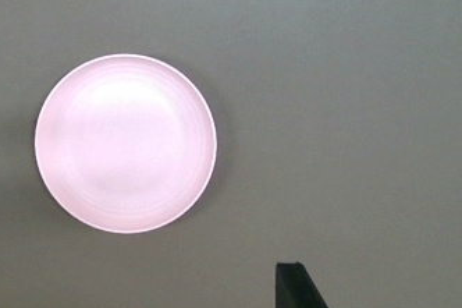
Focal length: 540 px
**Question:** How far forward, along the gripper's axis, is the pink plate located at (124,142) from the tips of the jaws? [centimetres] Return JSON.
**Answer:** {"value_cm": 43.0}

